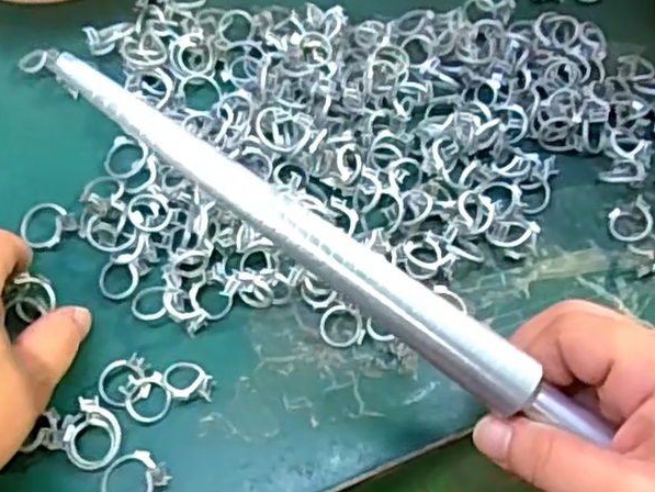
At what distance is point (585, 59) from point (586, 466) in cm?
22.9

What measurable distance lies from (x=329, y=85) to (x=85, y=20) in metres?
0.134

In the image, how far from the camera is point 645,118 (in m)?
0.375

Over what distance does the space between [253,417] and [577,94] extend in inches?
8.63

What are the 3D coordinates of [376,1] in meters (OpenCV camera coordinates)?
(0.027, -0.134, 0.421)

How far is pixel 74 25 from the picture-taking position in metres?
0.392

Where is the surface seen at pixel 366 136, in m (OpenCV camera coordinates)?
(0.019, -0.052, 0.363)

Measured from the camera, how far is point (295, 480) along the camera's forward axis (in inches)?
11.86

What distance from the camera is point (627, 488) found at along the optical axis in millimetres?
226

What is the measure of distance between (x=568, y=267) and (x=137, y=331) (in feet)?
0.634

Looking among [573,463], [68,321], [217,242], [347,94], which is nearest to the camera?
[573,463]

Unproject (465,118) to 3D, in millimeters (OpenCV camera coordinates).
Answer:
(65, -60, 359)

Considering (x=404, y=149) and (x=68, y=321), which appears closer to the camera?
(x=68, y=321)

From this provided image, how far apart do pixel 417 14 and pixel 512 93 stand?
0.067m

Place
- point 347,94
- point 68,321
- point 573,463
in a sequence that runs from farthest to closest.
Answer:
point 347,94
point 68,321
point 573,463

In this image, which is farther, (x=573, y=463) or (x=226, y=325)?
(x=226, y=325)

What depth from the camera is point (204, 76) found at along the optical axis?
15.01 inches

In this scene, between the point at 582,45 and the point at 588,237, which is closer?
the point at 588,237

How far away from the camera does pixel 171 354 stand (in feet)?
1.048

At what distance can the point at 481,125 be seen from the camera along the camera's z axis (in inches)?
14.06

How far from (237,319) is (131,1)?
0.185 metres

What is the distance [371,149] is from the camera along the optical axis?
1.182 ft

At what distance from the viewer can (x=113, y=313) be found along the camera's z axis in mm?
328
